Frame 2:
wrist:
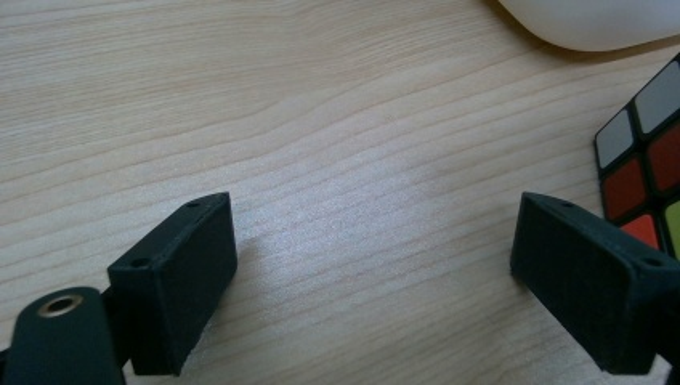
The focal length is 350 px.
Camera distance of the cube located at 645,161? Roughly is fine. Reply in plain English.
From the viewpoint of this photo, the cube located at 645,161 is 85 millimetres away.
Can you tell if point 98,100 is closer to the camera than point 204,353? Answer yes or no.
no
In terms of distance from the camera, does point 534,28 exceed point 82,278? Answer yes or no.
yes
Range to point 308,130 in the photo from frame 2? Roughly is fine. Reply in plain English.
Relative to the camera, point 308,130 in the photo from frame 2 sits at a depth of 124 millimetres.
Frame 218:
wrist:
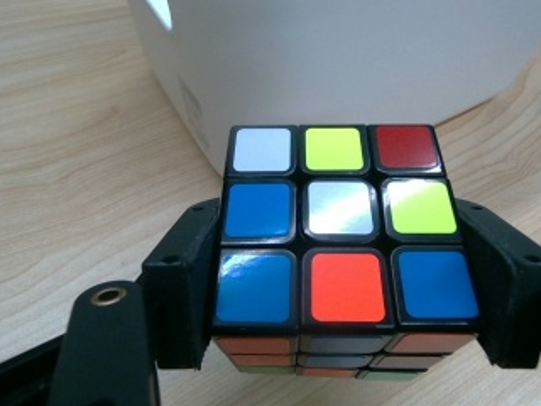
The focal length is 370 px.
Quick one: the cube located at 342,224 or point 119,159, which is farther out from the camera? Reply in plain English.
In this photo, of point 119,159 and the cube located at 342,224, the more distant one is point 119,159.
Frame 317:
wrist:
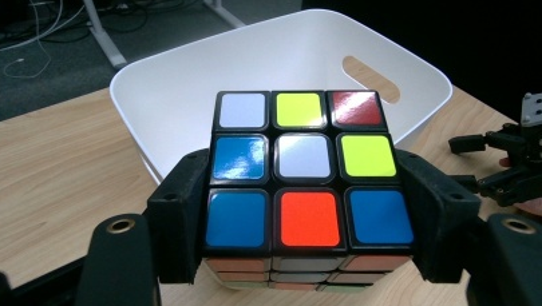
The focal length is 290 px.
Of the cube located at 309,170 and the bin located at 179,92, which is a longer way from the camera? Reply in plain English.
Between the bin located at 179,92 and the cube located at 309,170, the one that lies farther from the camera is the bin.
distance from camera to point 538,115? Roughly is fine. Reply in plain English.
The range from the camera to point 538,115 is 283 millimetres.
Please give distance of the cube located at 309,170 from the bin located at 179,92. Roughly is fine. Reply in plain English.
Straight-line distance, the cube located at 309,170 to the bin located at 179,92: 232 millimetres.
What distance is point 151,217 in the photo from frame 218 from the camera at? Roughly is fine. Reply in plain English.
From where the picture was taken, point 151,217 in the photo from frame 218 is about 209 millimetres away.
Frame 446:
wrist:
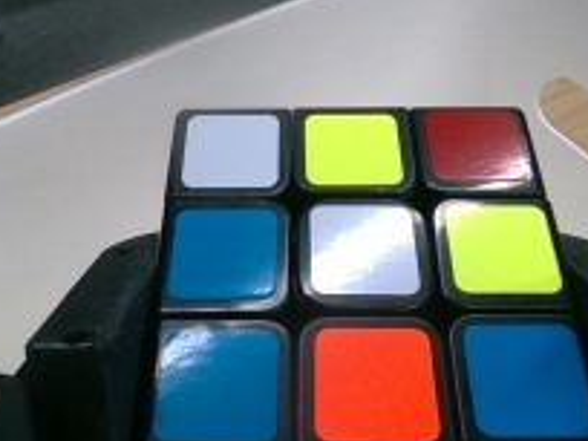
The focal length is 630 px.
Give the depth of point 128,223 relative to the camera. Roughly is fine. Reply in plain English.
The estimated depth of point 128,223 from the camera is 221 millimetres.
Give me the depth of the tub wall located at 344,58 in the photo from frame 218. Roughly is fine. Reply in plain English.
Measured from the camera, the tub wall located at 344,58 in the photo from frame 218 is 149 millimetres away.
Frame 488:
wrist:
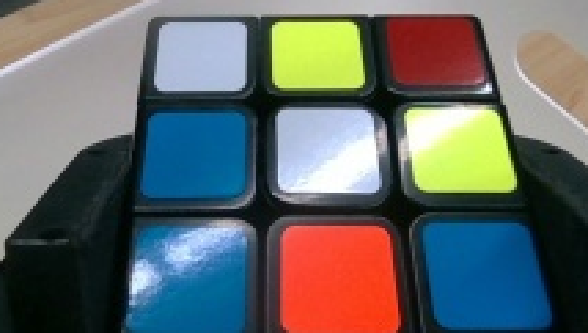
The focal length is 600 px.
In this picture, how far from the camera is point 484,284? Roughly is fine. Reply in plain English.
The distance from the camera to point 484,284 is 73 millimetres.
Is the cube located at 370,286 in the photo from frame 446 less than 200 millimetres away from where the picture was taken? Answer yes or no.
yes
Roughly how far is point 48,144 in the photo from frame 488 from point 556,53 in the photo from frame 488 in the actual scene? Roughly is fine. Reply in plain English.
In the real scene, point 48,144 in the photo from frame 488 and point 556,53 in the photo from frame 488 are separated by 313 millimetres, point to point.
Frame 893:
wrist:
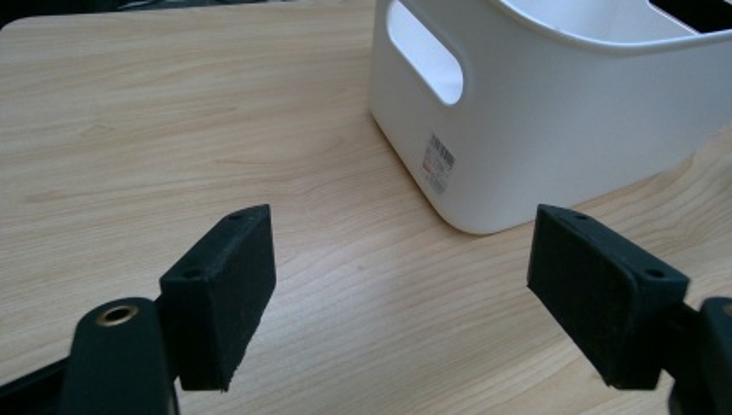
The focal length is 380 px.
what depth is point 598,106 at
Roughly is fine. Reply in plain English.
The z-distance from the camera to point 598,106 is 170 millimetres.
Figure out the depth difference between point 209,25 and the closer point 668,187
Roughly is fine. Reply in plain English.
The difference in camera distance, point 209,25 minus point 668,187, is 69 millimetres.
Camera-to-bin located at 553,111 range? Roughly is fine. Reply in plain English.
The bin located at 553,111 appears at a camera distance of 166 millimetres.
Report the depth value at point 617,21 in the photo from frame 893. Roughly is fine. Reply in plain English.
The camera sees point 617,21 in the photo from frame 893 at a depth of 352 millimetres.
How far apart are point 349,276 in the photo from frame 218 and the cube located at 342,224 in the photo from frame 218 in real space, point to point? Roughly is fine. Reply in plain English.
Measured in 3D, the distance from point 349,276 in the photo from frame 218 to the cube located at 342,224 in the photo from frame 218 is 13 millimetres.
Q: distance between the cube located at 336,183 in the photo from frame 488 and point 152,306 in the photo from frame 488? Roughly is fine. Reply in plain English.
The distance separating the cube located at 336,183 in the photo from frame 488 and point 152,306 in the photo from frame 488 is roughly 29 millimetres.
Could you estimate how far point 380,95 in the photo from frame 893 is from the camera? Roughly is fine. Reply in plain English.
The depth at point 380,95 in the photo from frame 893 is 289 millimetres.
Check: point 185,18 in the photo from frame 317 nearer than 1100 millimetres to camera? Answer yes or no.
no
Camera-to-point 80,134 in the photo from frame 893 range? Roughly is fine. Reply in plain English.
The camera is separated from point 80,134 in the photo from frame 893 by 277 millimetres.
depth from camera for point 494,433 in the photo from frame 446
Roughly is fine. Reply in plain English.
Looking through the camera, point 494,433 in the photo from frame 446 is about 67 millimetres away.
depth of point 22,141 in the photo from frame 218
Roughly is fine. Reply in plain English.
The camera is separated from point 22,141 in the photo from frame 218 by 236 millimetres.
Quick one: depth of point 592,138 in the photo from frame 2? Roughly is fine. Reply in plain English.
Along the camera's viewing axis, point 592,138 in the photo from frame 2 is 123 millimetres out.
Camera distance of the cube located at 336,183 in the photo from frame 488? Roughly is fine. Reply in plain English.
The depth of the cube located at 336,183 in the photo from frame 488 is 81 millimetres.
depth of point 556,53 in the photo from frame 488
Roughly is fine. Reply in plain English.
The depth at point 556,53 in the photo from frame 488 is 369 millimetres.
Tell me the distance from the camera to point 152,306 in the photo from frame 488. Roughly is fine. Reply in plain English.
The estimated depth of point 152,306 in the photo from frame 488 from the camera is 70 millimetres.
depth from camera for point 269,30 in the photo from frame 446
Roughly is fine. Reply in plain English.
Point 269,30 in the photo from frame 446 has a depth from the camera of 211 millimetres.
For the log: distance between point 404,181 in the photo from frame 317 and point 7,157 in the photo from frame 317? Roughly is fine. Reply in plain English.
Point 404,181 in the photo from frame 317 and point 7,157 in the photo from frame 317 sit about 431 millimetres from each other.
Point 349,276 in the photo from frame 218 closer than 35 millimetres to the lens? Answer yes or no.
no
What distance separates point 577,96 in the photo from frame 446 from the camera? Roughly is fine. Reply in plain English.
The range from the camera to point 577,96 in the photo from frame 446 is 431 millimetres.
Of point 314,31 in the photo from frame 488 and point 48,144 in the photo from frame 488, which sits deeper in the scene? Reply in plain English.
Looking at point 314,31 in the photo from frame 488 and point 48,144 in the photo from frame 488, the one further back is point 48,144 in the photo from frame 488.
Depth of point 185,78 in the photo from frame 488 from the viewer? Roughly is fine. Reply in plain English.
Looking through the camera, point 185,78 in the photo from frame 488 is about 89 millimetres away.
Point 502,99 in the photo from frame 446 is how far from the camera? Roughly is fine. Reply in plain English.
Measured from the camera, point 502,99 in the photo from frame 446 is 289 millimetres away.
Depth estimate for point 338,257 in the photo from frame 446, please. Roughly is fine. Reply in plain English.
The camera is separated from point 338,257 in the photo from frame 446 by 81 millimetres.
